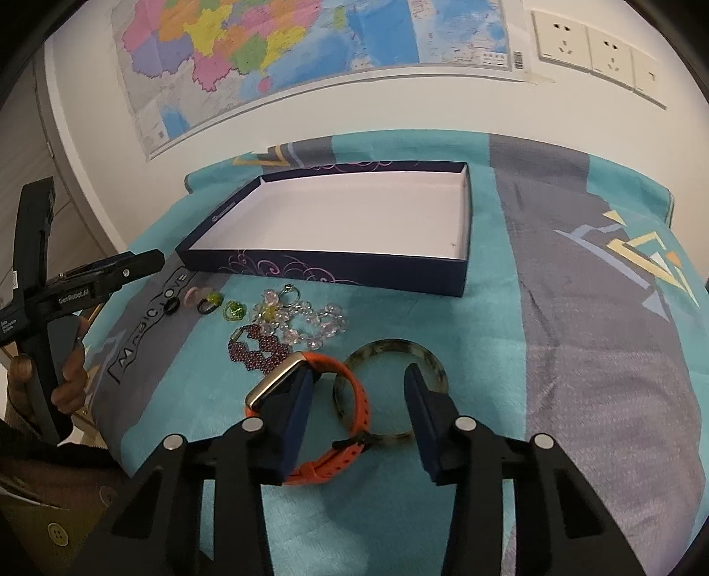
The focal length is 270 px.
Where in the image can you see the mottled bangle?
(437, 367)

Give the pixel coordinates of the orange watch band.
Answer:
(360, 399)

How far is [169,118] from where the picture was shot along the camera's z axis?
0.435 metres

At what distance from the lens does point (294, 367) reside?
5.30 inches

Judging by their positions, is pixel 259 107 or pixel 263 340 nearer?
pixel 263 340

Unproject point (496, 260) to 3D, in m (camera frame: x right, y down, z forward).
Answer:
(0.111, -0.036, 0.192)

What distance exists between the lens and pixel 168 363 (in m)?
0.186

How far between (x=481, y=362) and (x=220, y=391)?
0.166m

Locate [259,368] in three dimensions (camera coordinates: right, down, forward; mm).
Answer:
(-64, 41, 169)

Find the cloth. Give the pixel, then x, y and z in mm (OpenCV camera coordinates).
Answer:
(576, 310), at (154, 3, 143)

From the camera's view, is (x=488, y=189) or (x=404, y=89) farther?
(x=404, y=89)

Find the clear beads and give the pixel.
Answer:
(309,324)

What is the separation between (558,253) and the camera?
18.1 cm

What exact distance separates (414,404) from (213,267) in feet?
0.803

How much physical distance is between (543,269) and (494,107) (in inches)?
11.30

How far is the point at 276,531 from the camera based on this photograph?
96 millimetres

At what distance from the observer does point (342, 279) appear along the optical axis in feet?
0.661

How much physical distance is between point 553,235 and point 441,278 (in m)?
0.139

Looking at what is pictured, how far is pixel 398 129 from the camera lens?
14.23 inches

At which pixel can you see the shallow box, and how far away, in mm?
(336, 266), 192 mm

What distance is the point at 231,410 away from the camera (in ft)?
0.492

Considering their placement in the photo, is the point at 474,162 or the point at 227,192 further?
the point at 227,192
